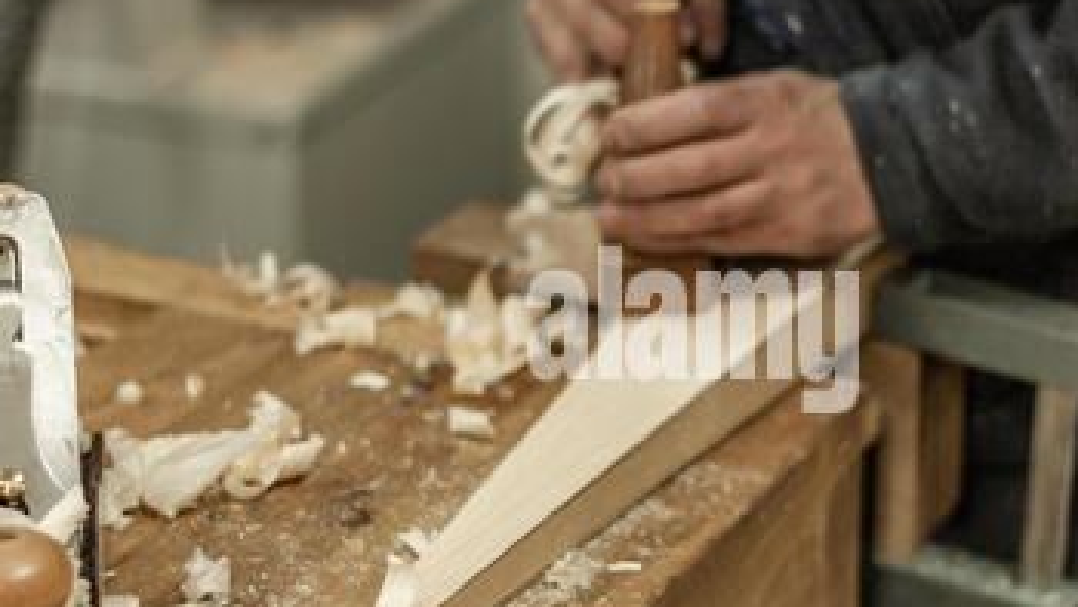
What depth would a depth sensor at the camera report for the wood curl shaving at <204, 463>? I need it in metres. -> 1.23
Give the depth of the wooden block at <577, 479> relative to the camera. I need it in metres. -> 1.20
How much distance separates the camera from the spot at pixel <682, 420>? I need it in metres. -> 1.25
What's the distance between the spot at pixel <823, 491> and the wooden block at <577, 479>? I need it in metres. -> 0.15
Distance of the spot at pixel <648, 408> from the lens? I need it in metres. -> 1.25
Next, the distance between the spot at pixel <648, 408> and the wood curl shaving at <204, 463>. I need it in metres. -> 0.19
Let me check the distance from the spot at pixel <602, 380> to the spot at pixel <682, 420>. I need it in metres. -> 0.04
